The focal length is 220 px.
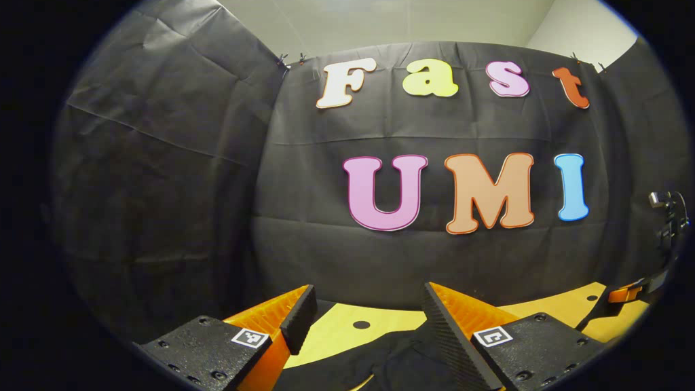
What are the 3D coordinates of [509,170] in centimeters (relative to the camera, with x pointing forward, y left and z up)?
(56.4, -53.6, 8.7)

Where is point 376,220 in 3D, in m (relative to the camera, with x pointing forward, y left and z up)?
(0.735, -0.099, -0.098)

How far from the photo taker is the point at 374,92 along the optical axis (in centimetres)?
80.6

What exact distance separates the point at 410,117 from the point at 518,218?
1.880 ft

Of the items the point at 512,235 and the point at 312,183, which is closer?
the point at 512,235

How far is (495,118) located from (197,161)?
41.08 inches

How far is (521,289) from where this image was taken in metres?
0.527

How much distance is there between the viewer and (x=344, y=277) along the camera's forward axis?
75.9cm

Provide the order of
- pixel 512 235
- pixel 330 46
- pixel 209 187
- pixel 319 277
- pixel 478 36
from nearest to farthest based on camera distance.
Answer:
pixel 512 235, pixel 209 187, pixel 319 277, pixel 478 36, pixel 330 46

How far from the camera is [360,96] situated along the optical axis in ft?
2.730

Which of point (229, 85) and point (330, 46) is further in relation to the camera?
point (330, 46)

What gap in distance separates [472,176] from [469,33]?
1756 millimetres

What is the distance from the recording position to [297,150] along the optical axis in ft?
3.002

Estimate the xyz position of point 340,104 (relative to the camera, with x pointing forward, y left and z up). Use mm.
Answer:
(867, 39, 449)

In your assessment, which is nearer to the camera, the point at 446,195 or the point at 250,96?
the point at 446,195

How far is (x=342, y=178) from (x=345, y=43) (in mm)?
1652

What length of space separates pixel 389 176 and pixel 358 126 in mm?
271

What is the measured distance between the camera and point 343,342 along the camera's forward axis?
443mm

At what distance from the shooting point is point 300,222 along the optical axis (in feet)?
2.757

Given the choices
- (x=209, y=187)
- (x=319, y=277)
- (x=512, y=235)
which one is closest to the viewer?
(x=512, y=235)

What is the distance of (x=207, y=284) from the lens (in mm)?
559

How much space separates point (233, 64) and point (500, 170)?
3.735 feet

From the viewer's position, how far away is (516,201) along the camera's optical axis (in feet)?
1.824
